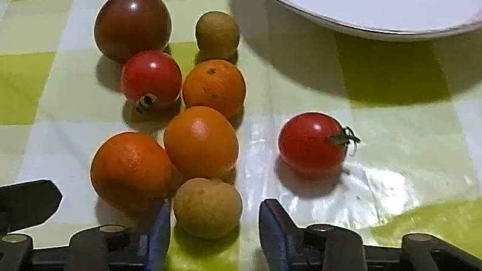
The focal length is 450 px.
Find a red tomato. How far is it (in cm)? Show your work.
Position in the image: (312, 142)
Endpoints: (285, 124), (341, 163)
Size in the image = √((341 − 285)² + (163 − 124)²) = 68 px
Actual size ≈ 2.9 cm
Distance = focal length × actual size / size in the image = 450 × 2.9 / 68 = 19.2 cm
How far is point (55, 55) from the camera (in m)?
0.263
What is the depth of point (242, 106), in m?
0.213
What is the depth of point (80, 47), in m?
0.265
